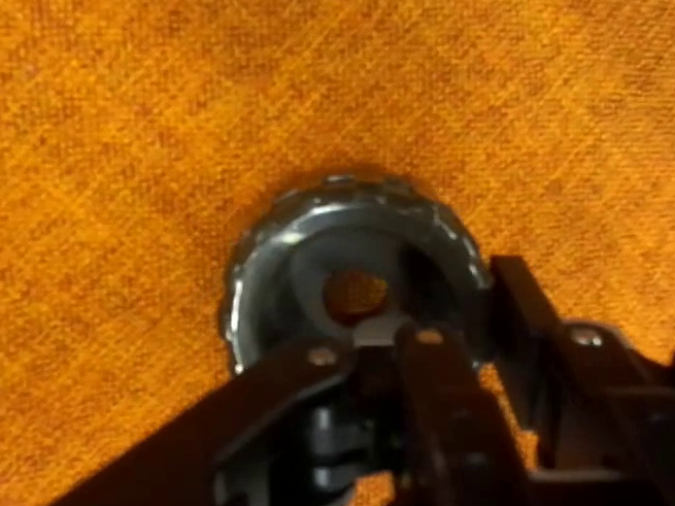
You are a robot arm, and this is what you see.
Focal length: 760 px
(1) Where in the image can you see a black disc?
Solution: <280, 285>
